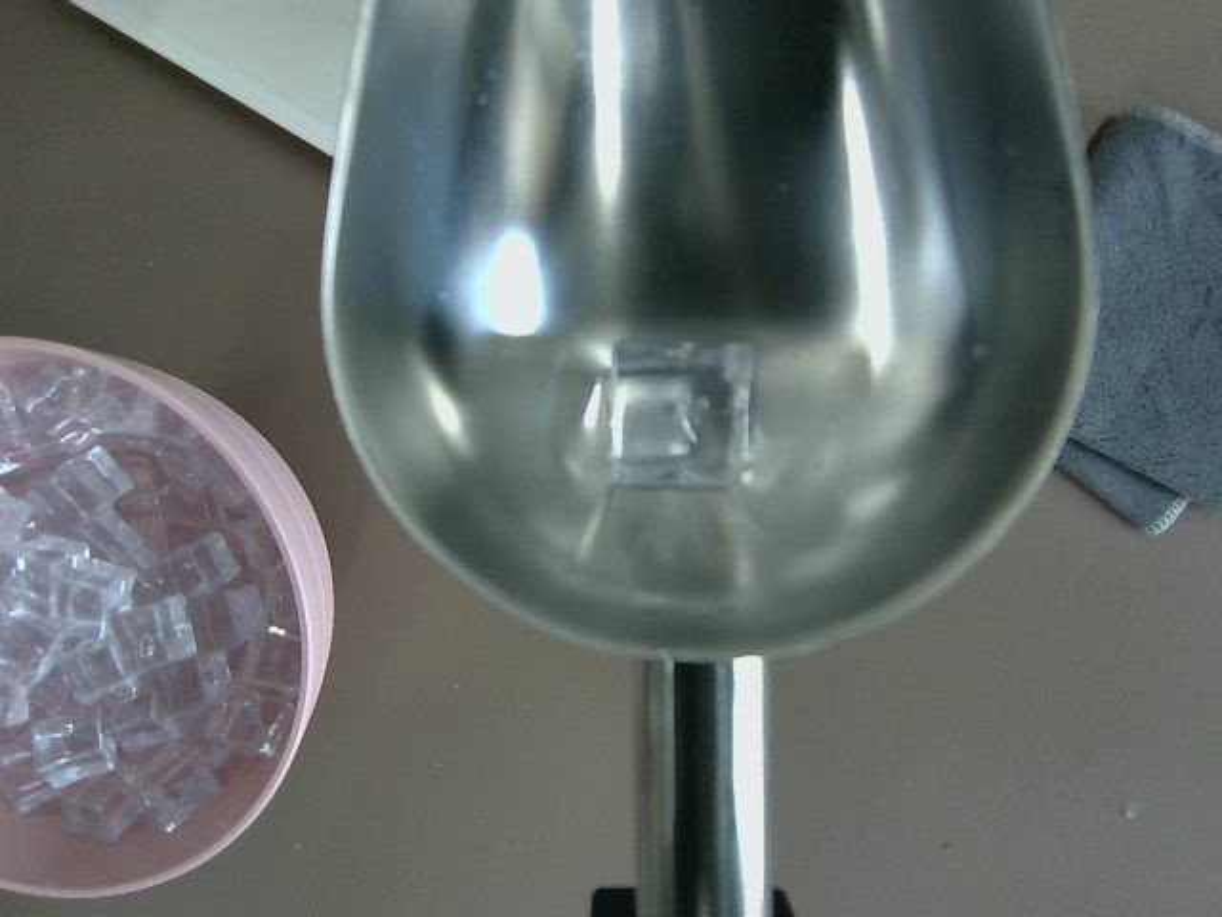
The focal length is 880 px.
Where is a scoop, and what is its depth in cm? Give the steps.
Location: (711, 291)
Edge pixels: (361, 457), (1053, 457)
Span in the image = 1053 - 361 = 692 px
Physical span ~ 10.1 cm
Depth = focal length * physical span / span in the image = 880 * 10.1 / 692 = 12.8 cm
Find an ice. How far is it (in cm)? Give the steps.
Location: (680, 396)
Edge pixels: (681, 344), (681, 486)
Span in the image = 486 - 344 = 142 px
Physical span ~ 2.1 cm
Depth = focal length * physical span / span in the image = 880 * 2.1 / 142 = 13.0 cm
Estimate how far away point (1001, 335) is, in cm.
13.4
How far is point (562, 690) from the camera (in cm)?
39.0
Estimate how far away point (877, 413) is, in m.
0.13
